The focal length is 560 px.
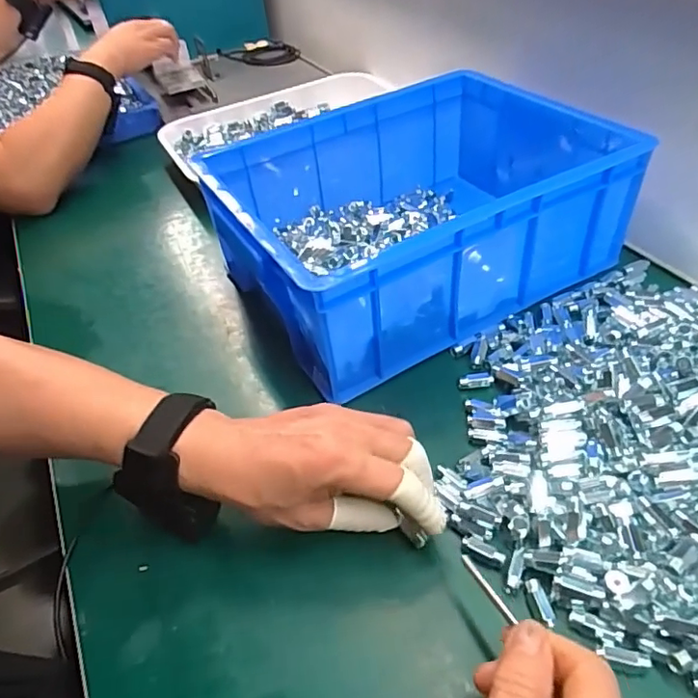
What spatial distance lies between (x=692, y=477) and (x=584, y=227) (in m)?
0.241

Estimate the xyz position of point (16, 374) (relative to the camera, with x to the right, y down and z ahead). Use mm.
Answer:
(-203, 16, 341)

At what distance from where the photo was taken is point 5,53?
103.4cm

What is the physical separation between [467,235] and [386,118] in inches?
9.97

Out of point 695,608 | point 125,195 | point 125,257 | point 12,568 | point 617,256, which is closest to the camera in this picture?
point 695,608

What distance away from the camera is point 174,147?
811 mm

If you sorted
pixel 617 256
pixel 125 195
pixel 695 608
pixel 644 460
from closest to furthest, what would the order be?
pixel 695 608, pixel 644 460, pixel 617 256, pixel 125 195

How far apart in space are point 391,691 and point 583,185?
0.393m

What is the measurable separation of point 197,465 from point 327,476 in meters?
0.081

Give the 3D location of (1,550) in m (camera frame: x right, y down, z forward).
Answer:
(-0.750, 0.434, 1.206)

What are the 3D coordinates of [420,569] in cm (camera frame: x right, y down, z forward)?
(4.6, 14.2, 36.1)

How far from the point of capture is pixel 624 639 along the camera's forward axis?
311mm

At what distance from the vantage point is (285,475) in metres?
0.320

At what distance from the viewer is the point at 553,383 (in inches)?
16.54

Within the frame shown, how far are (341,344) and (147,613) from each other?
8.82 inches

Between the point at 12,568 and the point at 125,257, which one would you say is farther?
the point at 12,568

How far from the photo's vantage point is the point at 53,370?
0.356 m

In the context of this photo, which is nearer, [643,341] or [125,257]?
[643,341]

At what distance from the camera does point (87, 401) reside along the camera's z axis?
339 millimetres

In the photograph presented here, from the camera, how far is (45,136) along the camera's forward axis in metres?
0.692

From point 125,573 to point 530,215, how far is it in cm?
39.5

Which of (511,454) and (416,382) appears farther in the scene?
(416,382)

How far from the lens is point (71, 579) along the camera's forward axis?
1.206 ft
